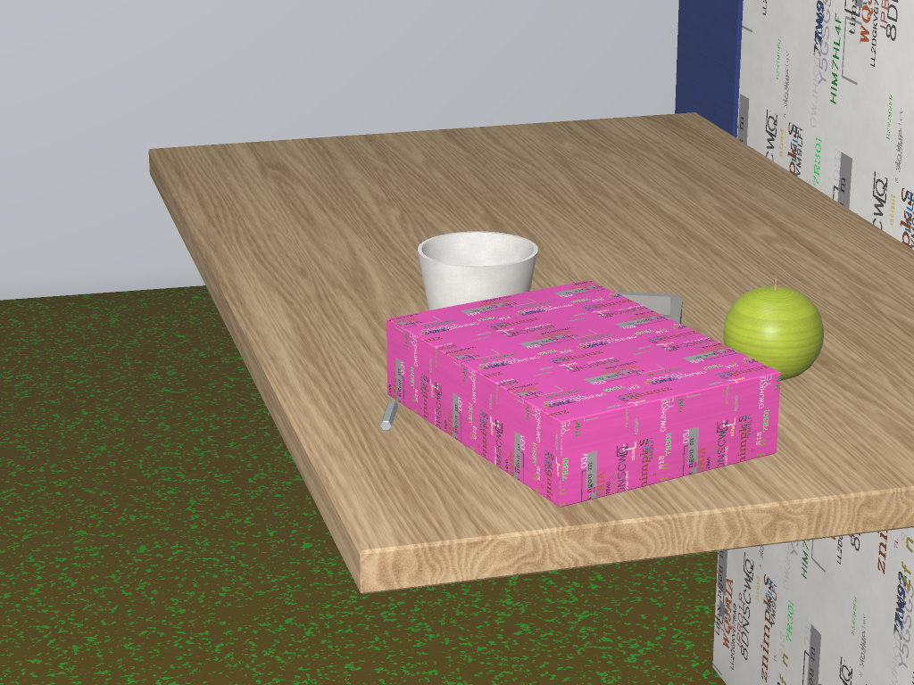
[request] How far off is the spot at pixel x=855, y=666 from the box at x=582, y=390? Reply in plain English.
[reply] Just about 0.94 meters.
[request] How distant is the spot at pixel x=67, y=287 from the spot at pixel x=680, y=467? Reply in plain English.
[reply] About 2.73 meters apart.
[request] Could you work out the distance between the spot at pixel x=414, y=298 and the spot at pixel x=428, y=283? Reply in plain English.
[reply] Just about 0.15 meters.
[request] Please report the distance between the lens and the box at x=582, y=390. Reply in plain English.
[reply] Close to 1.38 meters.
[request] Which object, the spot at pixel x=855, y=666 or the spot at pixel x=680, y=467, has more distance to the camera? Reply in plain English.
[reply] Probably the spot at pixel x=855, y=666.
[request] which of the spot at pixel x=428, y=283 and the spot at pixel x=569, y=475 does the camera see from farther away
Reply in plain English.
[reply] The spot at pixel x=428, y=283, by depth.
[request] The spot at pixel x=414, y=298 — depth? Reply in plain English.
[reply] Close to 1.74 meters.
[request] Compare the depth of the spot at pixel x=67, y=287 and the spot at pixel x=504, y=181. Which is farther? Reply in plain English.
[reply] Probably the spot at pixel x=67, y=287.
